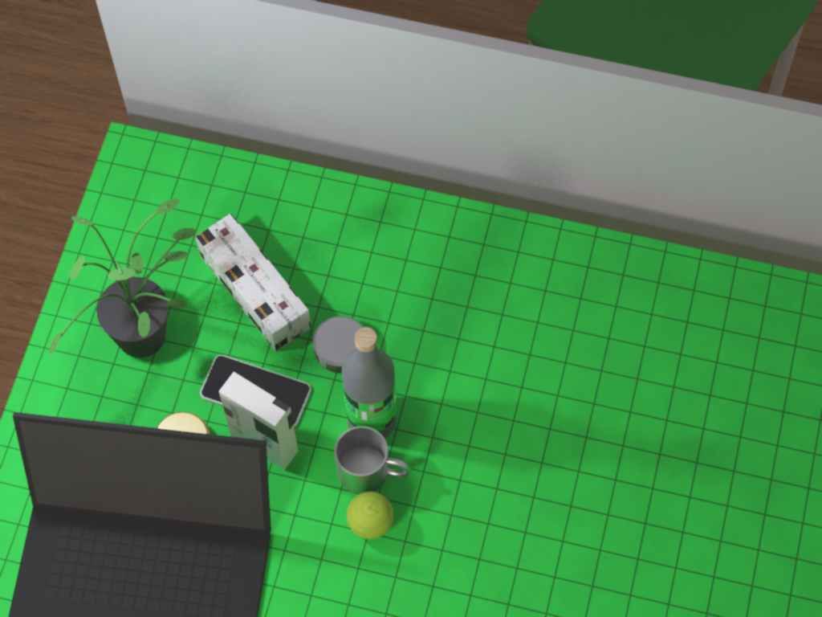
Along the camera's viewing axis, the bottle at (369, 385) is 266 cm out.
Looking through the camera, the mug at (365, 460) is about 283 cm away.
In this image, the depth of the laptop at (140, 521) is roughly 278 cm.
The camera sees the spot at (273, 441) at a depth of 274 cm.
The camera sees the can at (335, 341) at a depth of 288 cm.
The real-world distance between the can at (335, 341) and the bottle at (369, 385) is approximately 23 cm.
